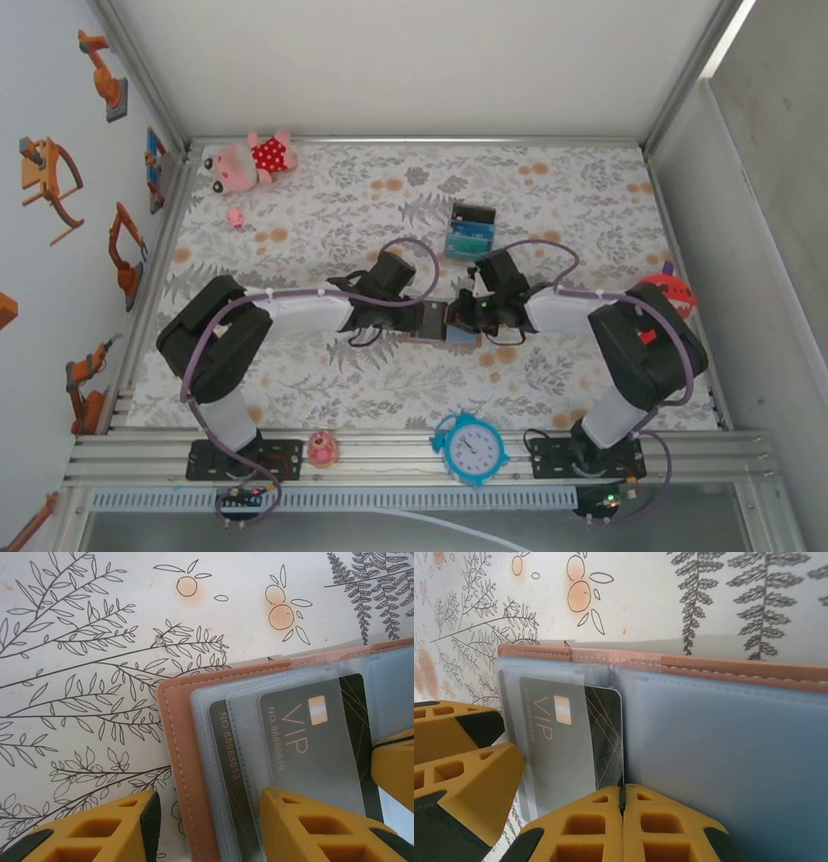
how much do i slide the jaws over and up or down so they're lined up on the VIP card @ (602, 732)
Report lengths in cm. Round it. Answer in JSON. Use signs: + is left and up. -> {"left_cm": 1, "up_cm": 2}
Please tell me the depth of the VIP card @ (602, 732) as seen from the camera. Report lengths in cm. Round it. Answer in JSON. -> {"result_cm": 9}
